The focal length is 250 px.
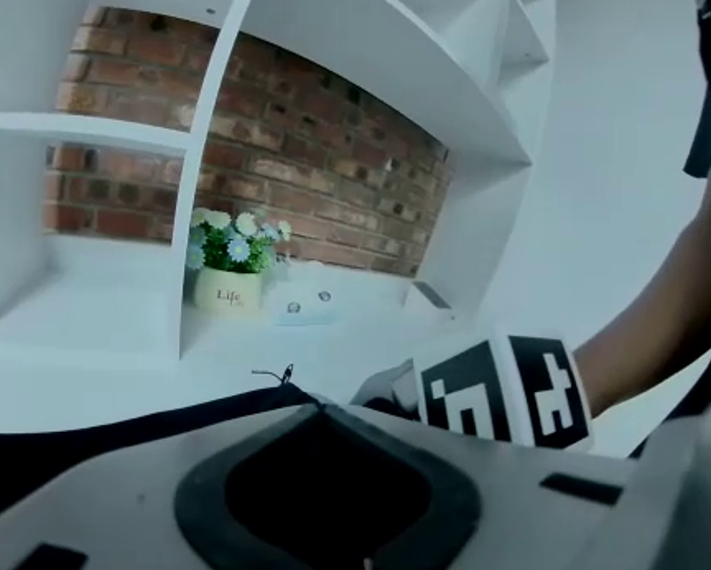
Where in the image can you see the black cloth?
(41, 442)

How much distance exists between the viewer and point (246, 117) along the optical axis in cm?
42.5

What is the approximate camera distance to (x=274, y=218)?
55.4cm

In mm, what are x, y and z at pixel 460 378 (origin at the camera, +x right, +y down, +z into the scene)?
(50, 43, 111)

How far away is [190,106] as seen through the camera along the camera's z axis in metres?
0.353

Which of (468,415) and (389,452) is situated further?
(468,415)

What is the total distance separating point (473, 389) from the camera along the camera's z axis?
102 mm

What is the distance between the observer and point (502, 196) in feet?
2.074

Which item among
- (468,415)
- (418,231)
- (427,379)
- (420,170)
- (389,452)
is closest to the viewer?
(389,452)

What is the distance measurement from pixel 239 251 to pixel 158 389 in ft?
0.718

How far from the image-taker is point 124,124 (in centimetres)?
13.7

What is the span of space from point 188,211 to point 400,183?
649mm

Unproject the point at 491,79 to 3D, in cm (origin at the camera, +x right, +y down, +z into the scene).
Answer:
(26.2, -37.4, 36.0)

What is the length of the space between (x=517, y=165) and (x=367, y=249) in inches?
19.44

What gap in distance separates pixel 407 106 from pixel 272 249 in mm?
461

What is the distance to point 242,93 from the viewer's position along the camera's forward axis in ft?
1.305

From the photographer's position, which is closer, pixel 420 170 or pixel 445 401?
pixel 445 401

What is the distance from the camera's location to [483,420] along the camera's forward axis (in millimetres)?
92
